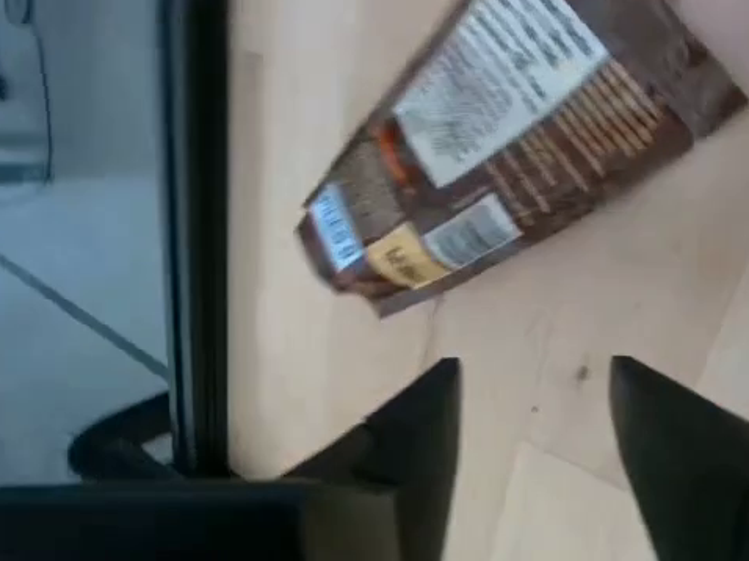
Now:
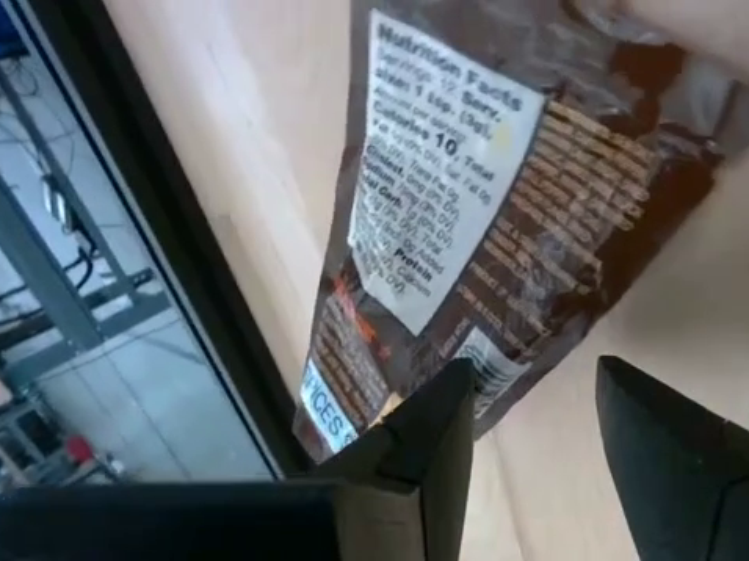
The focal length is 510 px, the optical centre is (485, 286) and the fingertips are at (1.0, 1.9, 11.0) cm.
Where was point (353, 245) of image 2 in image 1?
[404, 109]
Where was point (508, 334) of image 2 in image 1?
[516, 204]
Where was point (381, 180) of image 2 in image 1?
[453, 69]
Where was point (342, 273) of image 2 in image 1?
[382, 122]
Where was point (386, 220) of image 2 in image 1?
[446, 98]
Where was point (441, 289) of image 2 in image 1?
[472, 161]
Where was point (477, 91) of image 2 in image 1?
[563, 31]
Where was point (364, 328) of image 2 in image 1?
[396, 169]
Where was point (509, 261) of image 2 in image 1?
[535, 156]
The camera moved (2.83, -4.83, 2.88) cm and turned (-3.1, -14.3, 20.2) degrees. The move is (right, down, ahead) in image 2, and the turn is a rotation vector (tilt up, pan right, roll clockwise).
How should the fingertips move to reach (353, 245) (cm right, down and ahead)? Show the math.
In image 1: (404, 109)
Lens distortion: small
Without the rotation = (404, 109) rotated by (3.1, 14.3, -20.2) degrees = (468, 99)
Shift in y = 99 - 245 = -146 px
Pixels from centre = 99 - 286 = -187 px
Depth = (focal length * move down - pixels from centre * move ahead) / shift = (510 * (-4.83) - (-187) * 2.88) / (-146) = (-2463.3 - (-538.56)) / (-146) = -1924.74 / (-146) = 13.2 cm
Right of the camera = (x - centre x) * depth / focal length = (353 - 485) * 13.2 / 510 = -3.4 cm
Down from the camera = (y - centre y) * depth / focal length = (245 - 286) * 13.2 / 510 = -1.1 cm
Offset = (right, down, depth) - fingertips = (-3.4, -1.1, 13.2) - (1.0, 1.9, 11.0) = (-4.4, -3.0, 2.2) cm
Between the fingers? no
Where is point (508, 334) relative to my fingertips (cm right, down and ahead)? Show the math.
In image 1: (516, 204)
Lens distortion: small
Without the rotation = (516, 204) rotated by (3.1, 14.3, -20.2) degrees = (609, 143)
Shift in y = 143 - 334 = -191 px
Pixels from centre = 143 - 286 = -143 px
Depth = (focal length * move down - pixels from centre * move ahead) / shift = (510 * (-4.83) - (-143) * 2.88) / (-191) = (-2463.3 - (-411.84)) / (-191) = -2051.46 / (-191) = 10.7 cm
Right of the camera = (x - centre x) * depth / focal length = (508 - 485) * 10.7 / 510 = 0.5 cm
Down from the camera = (y - centre y) * depth / focal length = (334 - 286) * 10.7 / 510 = 1.0 cm
Offset = (right, down, depth) - fingertips = (0.5, 1.0, 10.7) - (1.0, 1.9, 11.0) = (-0.5, -0.9, -0.3) cm
Between the fingers? yes
